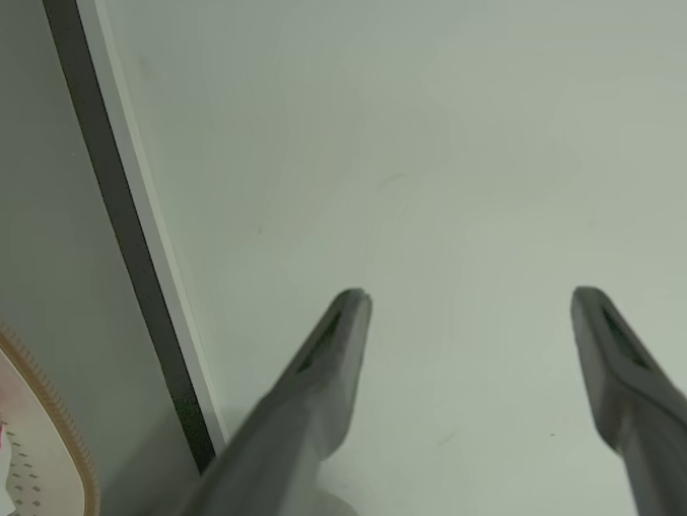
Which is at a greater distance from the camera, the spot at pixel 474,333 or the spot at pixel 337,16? The spot at pixel 474,333
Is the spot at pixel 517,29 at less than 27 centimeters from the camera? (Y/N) N
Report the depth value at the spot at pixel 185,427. Around 89.4 centimeters
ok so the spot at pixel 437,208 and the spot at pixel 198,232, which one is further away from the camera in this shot The spot at pixel 198,232
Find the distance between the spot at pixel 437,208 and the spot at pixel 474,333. Around 19.0 centimeters
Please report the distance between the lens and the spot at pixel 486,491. Around 79.6 centimeters
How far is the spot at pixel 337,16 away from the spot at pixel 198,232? Around 34.1 centimeters
